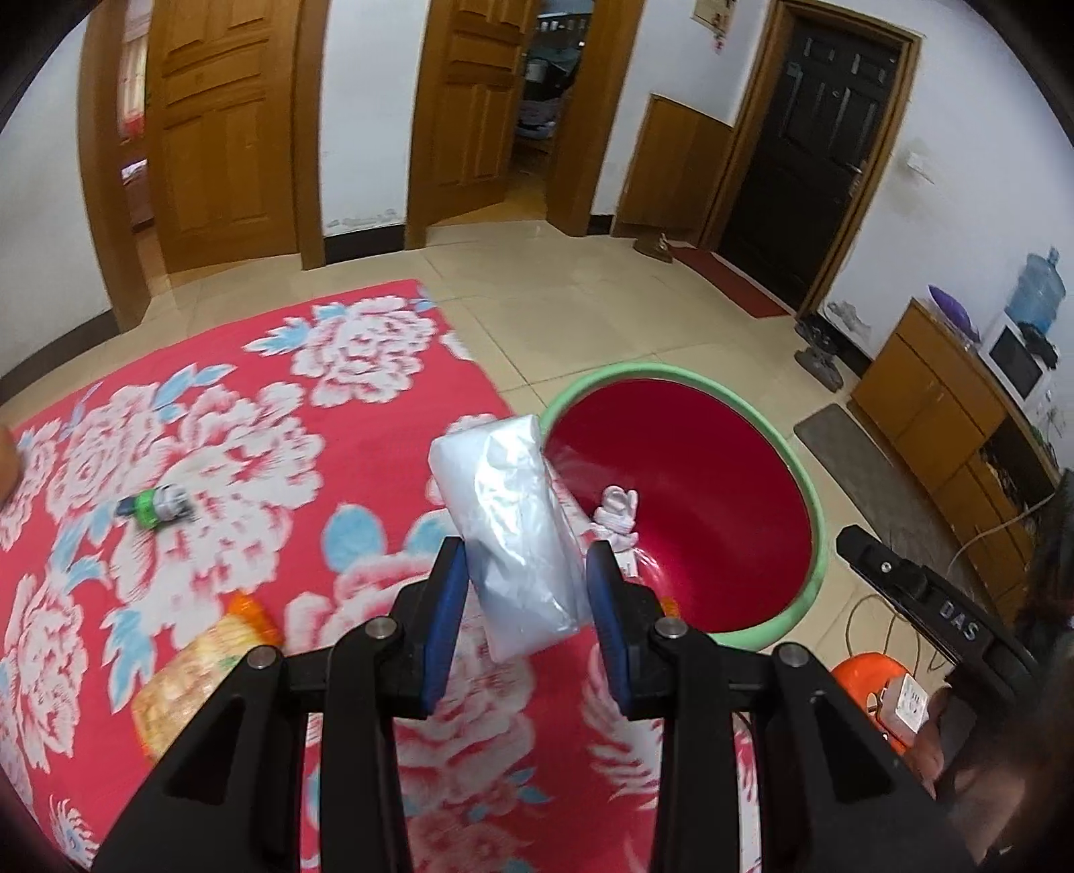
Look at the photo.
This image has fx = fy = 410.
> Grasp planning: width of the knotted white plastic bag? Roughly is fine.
3 cm.
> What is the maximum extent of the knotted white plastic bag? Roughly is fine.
7 cm.
